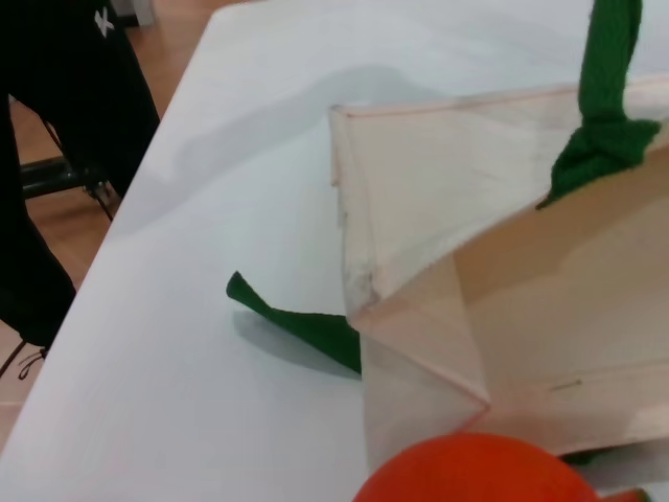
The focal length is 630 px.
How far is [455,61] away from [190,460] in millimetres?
396

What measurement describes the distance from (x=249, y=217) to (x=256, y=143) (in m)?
0.092

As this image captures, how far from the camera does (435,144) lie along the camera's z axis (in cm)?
41.0

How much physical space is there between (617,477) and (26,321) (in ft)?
3.559

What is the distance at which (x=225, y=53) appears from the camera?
2.002ft

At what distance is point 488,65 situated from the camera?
51.6 cm

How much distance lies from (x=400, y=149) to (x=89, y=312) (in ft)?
0.690

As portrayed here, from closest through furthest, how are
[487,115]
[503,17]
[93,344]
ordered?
[93,344] → [487,115] → [503,17]

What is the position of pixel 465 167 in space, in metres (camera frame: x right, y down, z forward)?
(0.076, -0.051, 0.385)

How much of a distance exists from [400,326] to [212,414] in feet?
0.298

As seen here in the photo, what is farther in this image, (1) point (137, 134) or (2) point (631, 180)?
(1) point (137, 134)

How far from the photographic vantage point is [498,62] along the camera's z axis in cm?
51.8

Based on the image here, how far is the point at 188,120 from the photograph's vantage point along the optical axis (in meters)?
0.508

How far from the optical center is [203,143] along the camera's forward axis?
0.474 metres

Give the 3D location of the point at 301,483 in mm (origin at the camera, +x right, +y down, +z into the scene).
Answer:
(-15, 90, 247)

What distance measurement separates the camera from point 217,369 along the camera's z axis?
297 mm

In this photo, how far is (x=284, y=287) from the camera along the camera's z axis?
0.337 m

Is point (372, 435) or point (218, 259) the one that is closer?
point (372, 435)

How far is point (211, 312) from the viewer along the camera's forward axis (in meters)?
0.329

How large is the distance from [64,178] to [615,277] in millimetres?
1589

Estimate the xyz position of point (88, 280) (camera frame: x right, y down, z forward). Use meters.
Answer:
(-0.144, 0.016, 0.364)

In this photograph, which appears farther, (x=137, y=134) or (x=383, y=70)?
(x=137, y=134)

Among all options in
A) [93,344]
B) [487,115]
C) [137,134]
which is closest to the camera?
[93,344]
